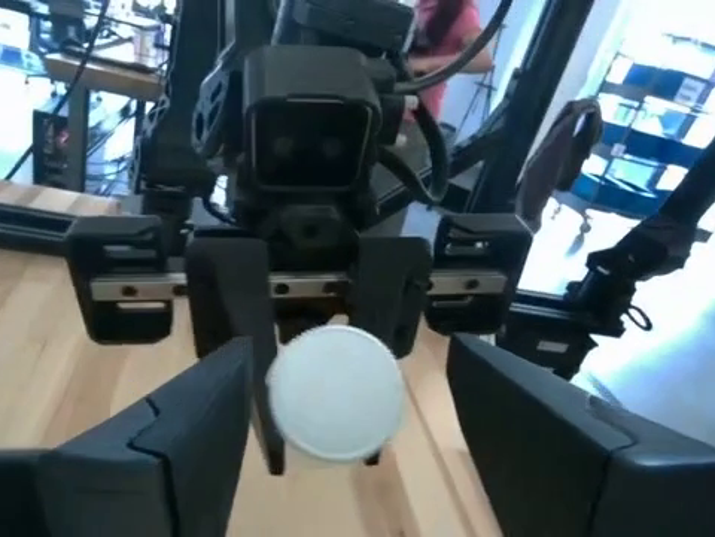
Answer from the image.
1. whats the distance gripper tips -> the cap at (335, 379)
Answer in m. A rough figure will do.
0.01m
